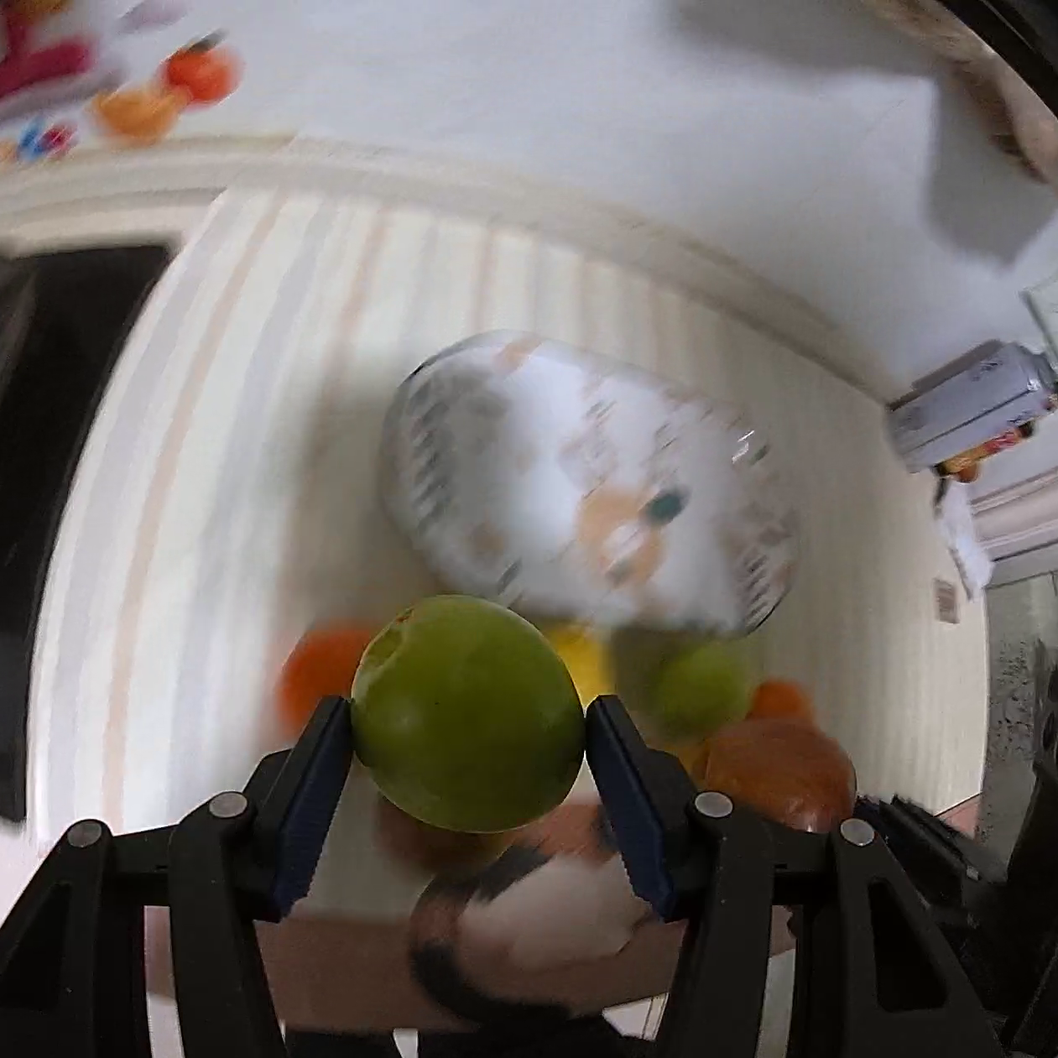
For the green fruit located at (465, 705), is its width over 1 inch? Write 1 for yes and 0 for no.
1

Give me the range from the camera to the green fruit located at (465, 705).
10.1 centimetres.

